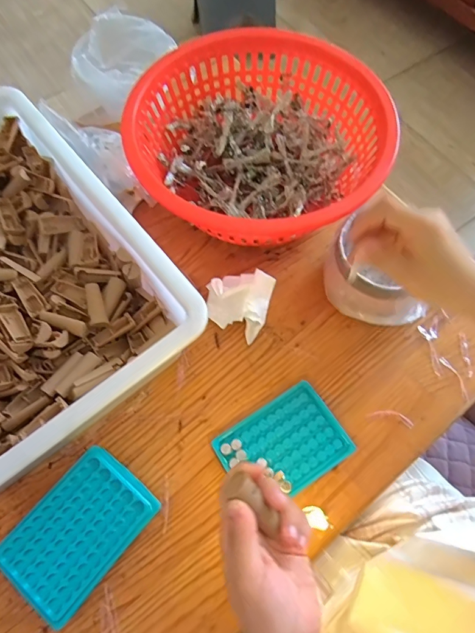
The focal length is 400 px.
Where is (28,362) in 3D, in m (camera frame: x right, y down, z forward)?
(-0.216, 0.048, 0.419)

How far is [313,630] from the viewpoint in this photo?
0.884 ft

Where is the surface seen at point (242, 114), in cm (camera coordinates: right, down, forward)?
(0.7, -27.8, 55.9)

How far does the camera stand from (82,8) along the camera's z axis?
1637 millimetres

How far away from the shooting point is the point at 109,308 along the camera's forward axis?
44.2cm

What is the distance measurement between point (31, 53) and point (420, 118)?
1435mm

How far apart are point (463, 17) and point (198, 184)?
1.419 metres

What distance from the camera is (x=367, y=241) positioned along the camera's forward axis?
32.3 cm

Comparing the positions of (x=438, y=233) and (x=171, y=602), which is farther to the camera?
(x=171, y=602)

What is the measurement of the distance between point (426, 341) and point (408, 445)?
0.130m

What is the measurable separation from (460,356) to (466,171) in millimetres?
1046

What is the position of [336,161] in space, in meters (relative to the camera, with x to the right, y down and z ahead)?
(0.139, -0.218, 0.569)

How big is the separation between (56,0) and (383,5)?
1.332m

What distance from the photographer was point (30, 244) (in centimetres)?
48.0

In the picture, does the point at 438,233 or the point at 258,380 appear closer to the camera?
the point at 438,233

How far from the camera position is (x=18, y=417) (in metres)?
0.404

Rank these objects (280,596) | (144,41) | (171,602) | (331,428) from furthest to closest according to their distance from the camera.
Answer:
(144,41), (331,428), (171,602), (280,596)

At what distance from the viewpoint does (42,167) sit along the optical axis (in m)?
0.490

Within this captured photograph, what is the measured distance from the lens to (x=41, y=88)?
58.04 inches

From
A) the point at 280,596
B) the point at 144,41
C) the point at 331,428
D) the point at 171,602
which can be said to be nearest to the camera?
the point at 280,596

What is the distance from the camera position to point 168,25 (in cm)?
164.7

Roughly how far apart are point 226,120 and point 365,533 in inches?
21.39
